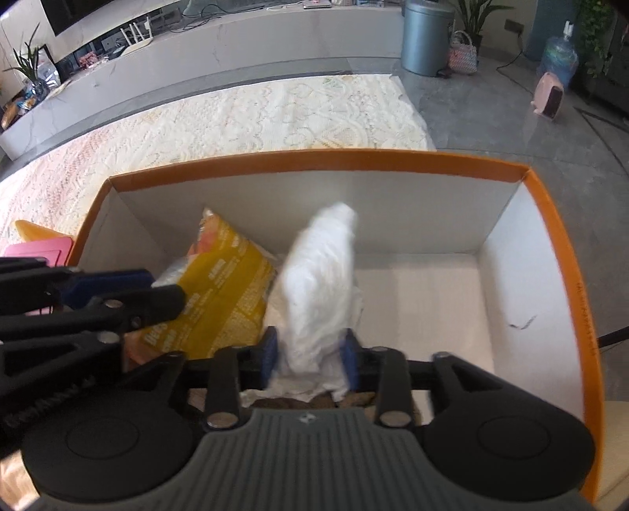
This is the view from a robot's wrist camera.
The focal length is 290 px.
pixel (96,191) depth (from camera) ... 33.4 centimetres
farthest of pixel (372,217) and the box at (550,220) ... pixel (372,217)
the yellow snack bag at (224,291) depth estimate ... 17.6 centimetres
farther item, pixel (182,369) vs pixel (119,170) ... pixel (119,170)
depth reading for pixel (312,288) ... 13.3 centimetres
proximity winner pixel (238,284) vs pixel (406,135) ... pixel (238,284)
